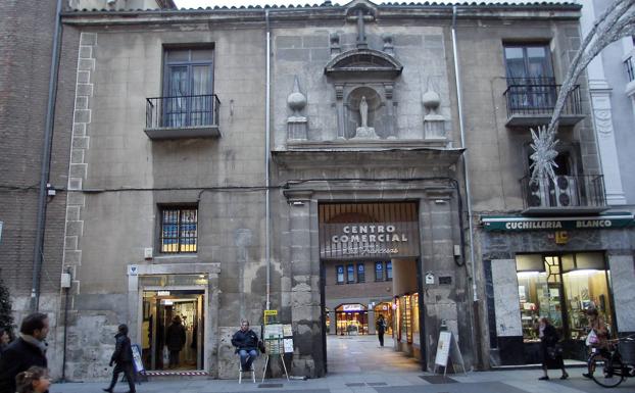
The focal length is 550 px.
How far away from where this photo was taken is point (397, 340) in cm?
2203

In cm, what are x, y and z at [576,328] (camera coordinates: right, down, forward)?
(700, 356, 1497)

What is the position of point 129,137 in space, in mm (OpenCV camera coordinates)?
(-5206, -1637, 15297)

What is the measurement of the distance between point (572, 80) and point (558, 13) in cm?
311

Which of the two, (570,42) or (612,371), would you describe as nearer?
(612,371)

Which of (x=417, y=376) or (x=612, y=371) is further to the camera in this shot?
(x=417, y=376)

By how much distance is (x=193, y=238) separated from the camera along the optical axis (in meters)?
15.1

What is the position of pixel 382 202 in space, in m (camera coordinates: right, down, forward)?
(1.79, 0.17, 15.26)

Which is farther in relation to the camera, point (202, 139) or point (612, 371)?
point (202, 139)

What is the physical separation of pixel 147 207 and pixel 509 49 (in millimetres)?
11405

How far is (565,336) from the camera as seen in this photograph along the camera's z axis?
14.9 meters

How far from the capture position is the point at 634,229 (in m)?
15.1

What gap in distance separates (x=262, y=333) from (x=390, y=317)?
67.3 feet

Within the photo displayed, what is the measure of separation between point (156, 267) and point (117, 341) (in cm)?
278

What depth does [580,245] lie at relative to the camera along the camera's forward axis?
15.0 meters

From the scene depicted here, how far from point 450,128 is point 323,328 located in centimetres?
654

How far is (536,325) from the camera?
14.8 metres

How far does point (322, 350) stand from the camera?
1426cm

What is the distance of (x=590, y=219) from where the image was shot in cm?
1485

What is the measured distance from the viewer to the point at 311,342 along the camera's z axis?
14055 millimetres

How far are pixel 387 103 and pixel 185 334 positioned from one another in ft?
27.5
